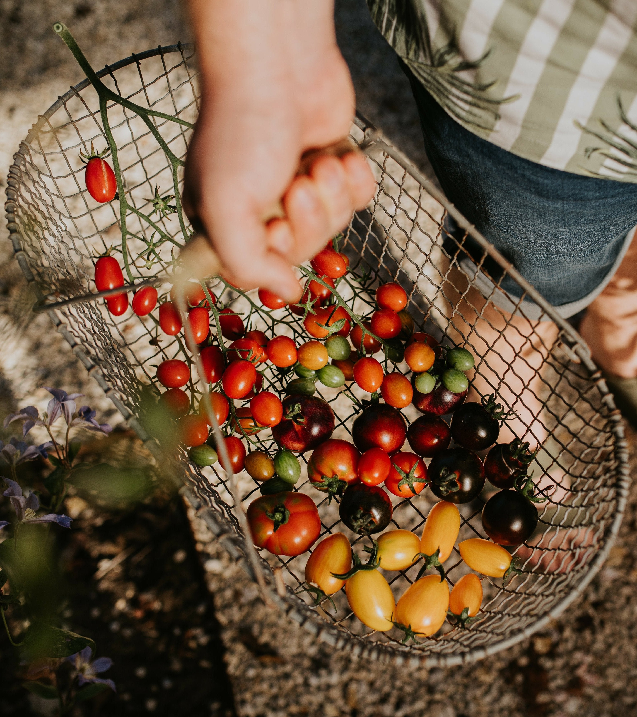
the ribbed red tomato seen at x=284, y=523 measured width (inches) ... 2.0
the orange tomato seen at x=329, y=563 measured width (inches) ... 1.1
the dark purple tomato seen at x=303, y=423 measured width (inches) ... 1.7
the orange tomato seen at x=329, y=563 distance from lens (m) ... 0.476
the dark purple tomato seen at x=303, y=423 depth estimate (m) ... 0.524
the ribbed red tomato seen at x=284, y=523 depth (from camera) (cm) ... 48.1
